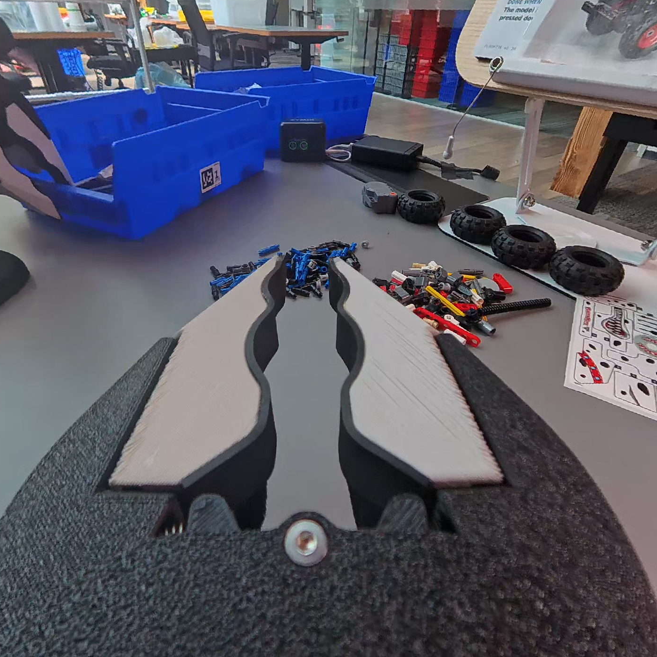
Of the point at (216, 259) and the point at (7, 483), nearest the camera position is the point at (7, 483).
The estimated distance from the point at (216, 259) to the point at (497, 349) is 10 inches.
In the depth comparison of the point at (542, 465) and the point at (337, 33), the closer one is the point at (542, 465).
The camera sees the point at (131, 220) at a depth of 15 inches.
